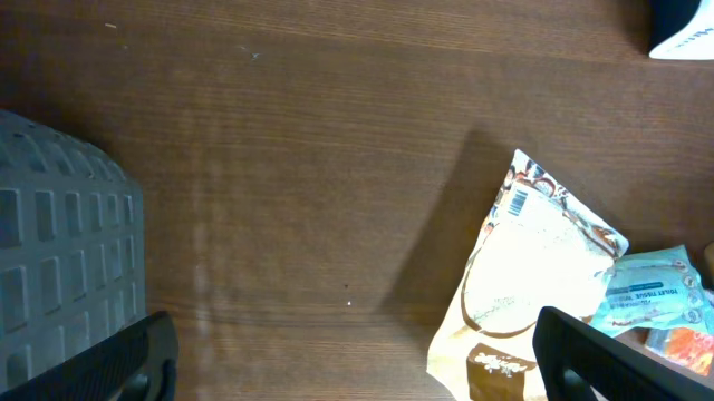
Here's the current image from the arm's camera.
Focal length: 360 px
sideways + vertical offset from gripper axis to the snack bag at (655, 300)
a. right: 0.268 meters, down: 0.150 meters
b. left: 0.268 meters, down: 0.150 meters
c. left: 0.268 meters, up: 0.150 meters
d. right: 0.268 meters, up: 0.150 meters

a

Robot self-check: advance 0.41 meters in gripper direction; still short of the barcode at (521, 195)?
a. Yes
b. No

b

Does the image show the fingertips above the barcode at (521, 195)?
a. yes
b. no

b

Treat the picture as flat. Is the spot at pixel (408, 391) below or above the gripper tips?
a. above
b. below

b

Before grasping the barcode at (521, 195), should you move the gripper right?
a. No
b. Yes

b

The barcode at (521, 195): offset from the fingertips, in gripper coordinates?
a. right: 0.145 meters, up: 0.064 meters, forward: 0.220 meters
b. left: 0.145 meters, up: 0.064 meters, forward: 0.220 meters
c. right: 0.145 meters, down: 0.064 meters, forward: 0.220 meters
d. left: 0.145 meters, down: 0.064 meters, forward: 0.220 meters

c

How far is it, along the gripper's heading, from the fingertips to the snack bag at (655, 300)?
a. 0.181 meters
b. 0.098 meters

a

